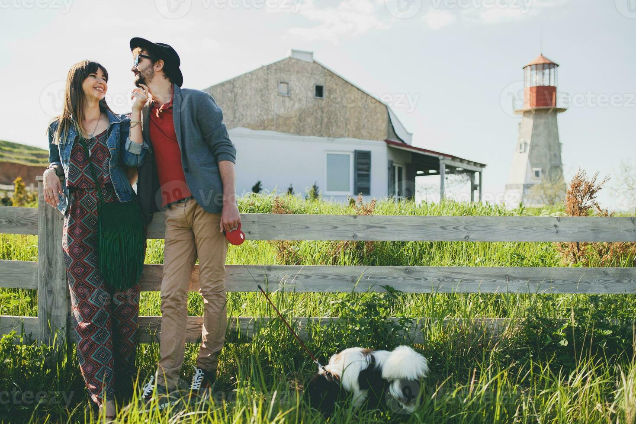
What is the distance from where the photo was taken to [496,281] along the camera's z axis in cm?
336

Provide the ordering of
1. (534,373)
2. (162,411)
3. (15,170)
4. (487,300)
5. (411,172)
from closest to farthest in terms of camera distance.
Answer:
(162,411), (534,373), (487,300), (411,172), (15,170)

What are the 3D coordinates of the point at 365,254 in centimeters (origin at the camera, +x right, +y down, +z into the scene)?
(59, 52, 524)

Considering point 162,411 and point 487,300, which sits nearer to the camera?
point 162,411

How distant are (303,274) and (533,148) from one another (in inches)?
1445

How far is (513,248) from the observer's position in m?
5.38

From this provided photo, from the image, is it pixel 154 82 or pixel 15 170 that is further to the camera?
pixel 15 170

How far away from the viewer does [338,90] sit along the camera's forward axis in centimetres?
1789

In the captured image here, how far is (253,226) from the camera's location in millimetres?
3203

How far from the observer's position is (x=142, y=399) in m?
2.57

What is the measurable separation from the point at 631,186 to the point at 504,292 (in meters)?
15.9

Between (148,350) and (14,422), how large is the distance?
2.76ft

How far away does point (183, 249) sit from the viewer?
112 inches

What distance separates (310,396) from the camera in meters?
2.38

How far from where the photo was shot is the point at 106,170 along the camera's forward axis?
2801 millimetres

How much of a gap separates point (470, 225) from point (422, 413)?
163 cm

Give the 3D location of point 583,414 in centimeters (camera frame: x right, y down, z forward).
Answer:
(149, 114, 240)

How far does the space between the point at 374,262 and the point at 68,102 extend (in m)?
3.65

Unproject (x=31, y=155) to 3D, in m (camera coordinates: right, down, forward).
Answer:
(-27.03, -5.33, 40.34)

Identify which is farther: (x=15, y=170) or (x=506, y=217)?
(x=15, y=170)

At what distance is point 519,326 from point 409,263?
206 cm

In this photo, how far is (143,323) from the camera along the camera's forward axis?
3.18 meters

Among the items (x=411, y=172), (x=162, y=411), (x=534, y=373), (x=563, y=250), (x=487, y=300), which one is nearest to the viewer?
(x=162, y=411)
